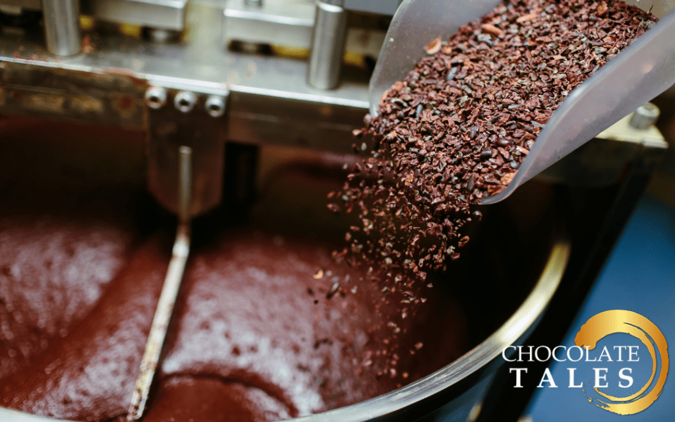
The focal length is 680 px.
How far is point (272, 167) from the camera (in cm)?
55.6
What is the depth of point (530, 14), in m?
0.367
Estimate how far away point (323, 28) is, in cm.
38.6
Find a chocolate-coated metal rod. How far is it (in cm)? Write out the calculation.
Position in the image: (165, 294)
Endpoints: (139, 418), (192, 150)
Apparent span = sqrt((192 - 139)^2 + (418 - 150)^2) = 273 px
True span: about 16.5 cm
Distance = focal length * true span / apparent span = 680 * 16.5 / 273 = 41.1 cm
